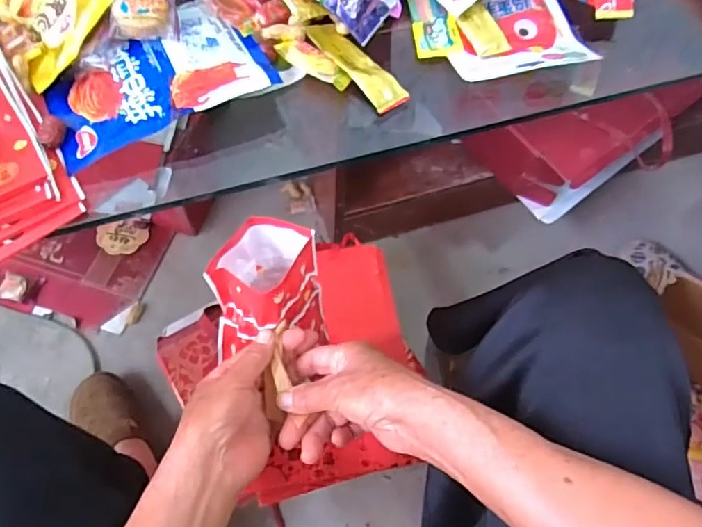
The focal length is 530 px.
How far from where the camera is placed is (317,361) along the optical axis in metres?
0.429

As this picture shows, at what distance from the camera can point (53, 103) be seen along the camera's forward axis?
16.60 inches

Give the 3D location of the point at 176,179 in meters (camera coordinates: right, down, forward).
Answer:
(-0.242, -0.117, 0.733)

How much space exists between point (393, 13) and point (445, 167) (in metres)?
0.402

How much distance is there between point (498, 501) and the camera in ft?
1.004

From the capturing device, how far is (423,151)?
0.860 metres

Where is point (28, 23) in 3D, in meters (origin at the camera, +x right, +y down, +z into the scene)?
(-0.265, -0.198, 0.434)

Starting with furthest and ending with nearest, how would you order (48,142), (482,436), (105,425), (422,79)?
(105,425) → (422,79) → (48,142) → (482,436)

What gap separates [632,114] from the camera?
751 millimetres

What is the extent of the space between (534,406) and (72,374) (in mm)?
725

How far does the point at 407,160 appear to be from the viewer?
0.856 metres

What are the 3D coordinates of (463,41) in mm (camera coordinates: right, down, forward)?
(99, -195, 464)

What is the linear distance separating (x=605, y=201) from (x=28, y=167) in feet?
3.020

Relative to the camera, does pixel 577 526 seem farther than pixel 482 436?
No

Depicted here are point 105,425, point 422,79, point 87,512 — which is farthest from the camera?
point 105,425

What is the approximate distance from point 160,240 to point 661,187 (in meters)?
0.926

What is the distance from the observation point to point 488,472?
310 millimetres

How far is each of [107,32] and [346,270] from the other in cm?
35.4

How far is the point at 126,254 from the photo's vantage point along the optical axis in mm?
890

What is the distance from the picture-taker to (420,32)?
1.552 ft

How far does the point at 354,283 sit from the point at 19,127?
375mm

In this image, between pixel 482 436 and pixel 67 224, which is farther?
pixel 67 224

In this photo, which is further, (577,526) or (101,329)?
(101,329)
